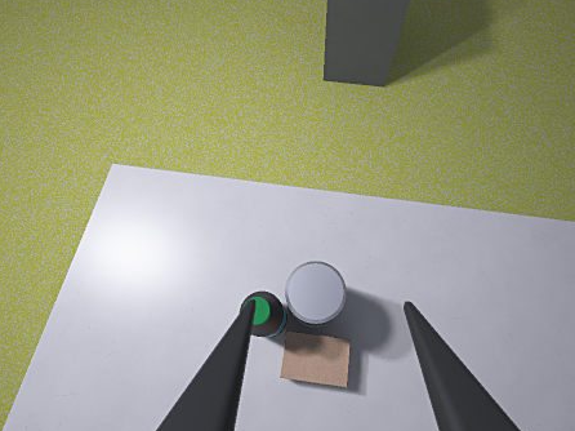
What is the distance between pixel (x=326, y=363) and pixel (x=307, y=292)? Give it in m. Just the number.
0.12

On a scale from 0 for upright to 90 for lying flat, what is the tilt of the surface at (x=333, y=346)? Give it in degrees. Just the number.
90

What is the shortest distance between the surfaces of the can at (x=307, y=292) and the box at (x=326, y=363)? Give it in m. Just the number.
0.01

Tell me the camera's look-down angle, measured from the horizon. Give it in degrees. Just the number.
68

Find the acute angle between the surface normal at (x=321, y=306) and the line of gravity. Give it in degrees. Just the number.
0

